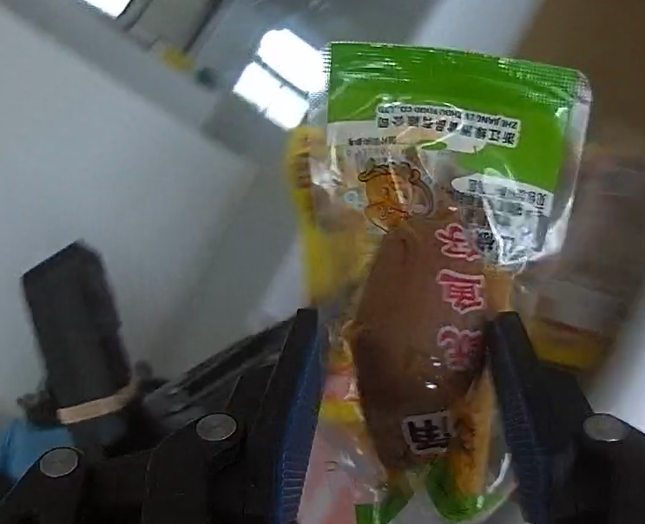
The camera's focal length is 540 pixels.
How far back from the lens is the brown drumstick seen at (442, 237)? around 12.2cm
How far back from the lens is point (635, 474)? around 6.5cm
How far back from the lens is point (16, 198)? around 184.8cm
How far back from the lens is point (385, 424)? around 12.1cm
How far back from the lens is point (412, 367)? around 11.6cm
